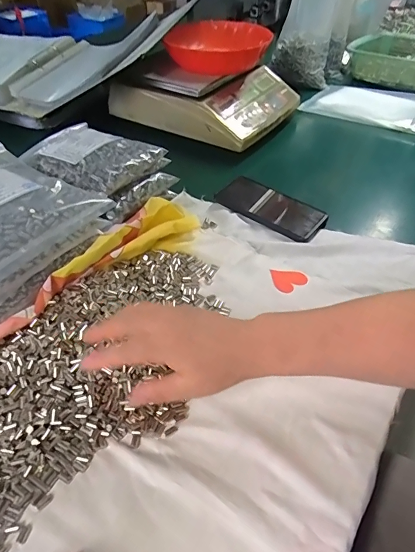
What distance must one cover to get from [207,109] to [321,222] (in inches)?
12.02

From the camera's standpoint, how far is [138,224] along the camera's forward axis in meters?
0.517

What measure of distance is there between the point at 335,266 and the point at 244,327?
22.4 cm

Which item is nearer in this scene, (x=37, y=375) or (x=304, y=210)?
(x=37, y=375)

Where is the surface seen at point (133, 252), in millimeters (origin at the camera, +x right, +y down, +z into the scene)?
(-98, -30, 518)

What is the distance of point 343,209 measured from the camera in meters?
0.677

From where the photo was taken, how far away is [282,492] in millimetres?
319

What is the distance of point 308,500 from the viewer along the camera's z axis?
1.032 feet

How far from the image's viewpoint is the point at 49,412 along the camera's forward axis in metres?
0.358

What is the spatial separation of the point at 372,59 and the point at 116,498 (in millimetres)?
1075

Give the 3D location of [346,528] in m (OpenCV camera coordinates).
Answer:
(0.106, 0.194, 0.300)

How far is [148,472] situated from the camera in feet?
1.082

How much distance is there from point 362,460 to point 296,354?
11.7 cm

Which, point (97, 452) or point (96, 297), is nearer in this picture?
point (97, 452)

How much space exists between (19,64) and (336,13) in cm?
77.8

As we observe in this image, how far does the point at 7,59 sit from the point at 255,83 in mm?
585

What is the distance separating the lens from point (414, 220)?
59.8 cm

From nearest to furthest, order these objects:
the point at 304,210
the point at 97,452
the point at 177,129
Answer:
the point at 97,452
the point at 304,210
the point at 177,129

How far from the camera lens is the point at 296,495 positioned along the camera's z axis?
12.52 inches

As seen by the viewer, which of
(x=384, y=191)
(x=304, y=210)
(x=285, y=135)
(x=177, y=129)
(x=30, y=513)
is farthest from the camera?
(x=285, y=135)

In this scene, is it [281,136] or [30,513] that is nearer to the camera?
[30,513]

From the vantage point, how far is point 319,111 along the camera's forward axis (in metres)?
0.879

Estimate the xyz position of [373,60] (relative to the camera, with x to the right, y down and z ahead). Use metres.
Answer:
(0.407, -0.527, 0.961)
